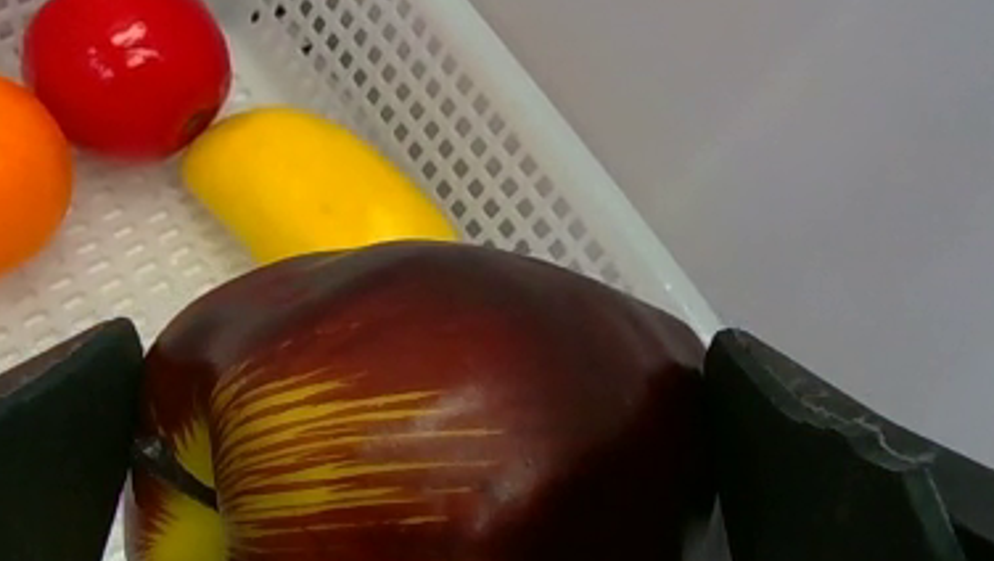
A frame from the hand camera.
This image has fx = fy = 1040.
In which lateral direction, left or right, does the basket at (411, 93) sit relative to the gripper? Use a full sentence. Compared with the jaws, the basket at (411, 93) is off to the left.
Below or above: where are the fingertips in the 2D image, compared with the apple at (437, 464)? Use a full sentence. The fingertips appear above the apple at (437, 464) in the 2D image.
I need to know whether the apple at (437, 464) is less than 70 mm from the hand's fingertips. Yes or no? yes
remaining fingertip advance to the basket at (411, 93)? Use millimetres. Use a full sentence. Along the gripper's pointing direction, the basket at (411, 93) lies ahead of the fingertips by 238 mm.
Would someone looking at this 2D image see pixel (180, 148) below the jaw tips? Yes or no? No.
